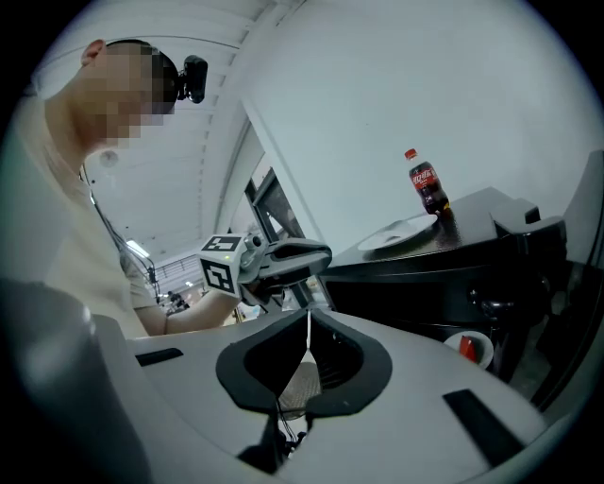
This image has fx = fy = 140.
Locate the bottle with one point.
(429,185)
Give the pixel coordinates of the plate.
(407,231)
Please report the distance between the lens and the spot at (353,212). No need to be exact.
61 cm
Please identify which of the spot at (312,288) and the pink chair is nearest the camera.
I can't find the pink chair in this picture.
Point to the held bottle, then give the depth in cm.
I can't spot any held bottle.
